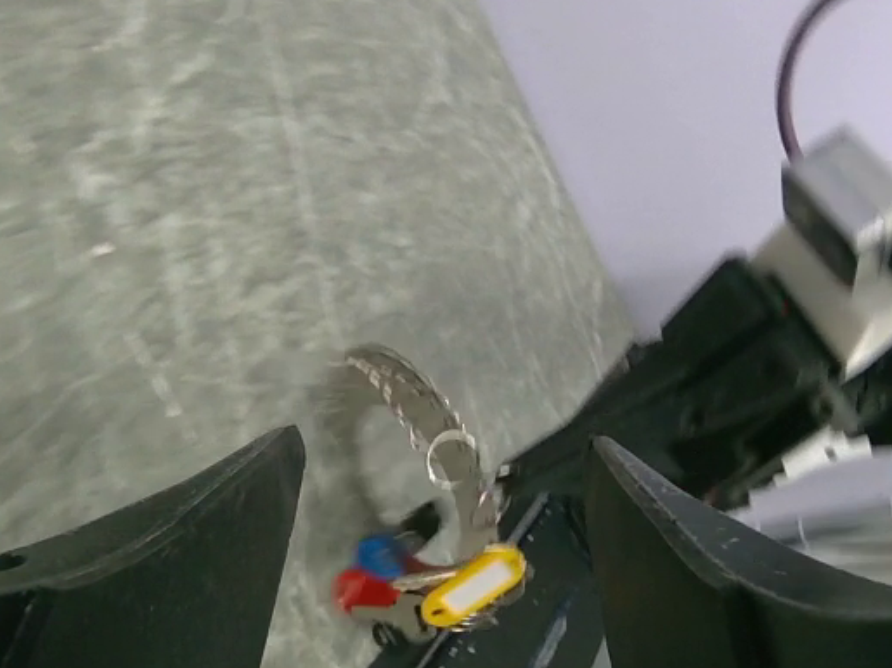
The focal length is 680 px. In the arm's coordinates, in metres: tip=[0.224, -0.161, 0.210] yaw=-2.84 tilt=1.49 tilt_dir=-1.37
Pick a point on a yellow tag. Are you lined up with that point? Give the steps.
Yellow tag: at (494, 573)
Going straight down, the gripper lands at: (57, 586)
Gap right in the image: about 0.126 m
Gap up in the image: about 0.012 m
Image right, in the arm's axes = (cos(yaw), sin(yaw)) = (cos(-2.84), sin(-2.84)) = (-0.955, -0.297)
Image up, in the arm's axes = (-sin(yaw), cos(yaw)) = (0.297, -0.955)
Move = gap right * image right + gap up * image up = 0.126 * (-0.955, -0.297) + 0.012 * (0.297, -0.955) = (-0.117, -0.049) m
New position = tip + move = (0.224, -0.161) + (-0.117, -0.049) = (0.107, -0.210) m
Distance to move = sqrt((-0.117)^2 + (-0.049)^2) = 0.127 m
Lined up (within 0.02 m)? 0.127 >= 0.02, so no
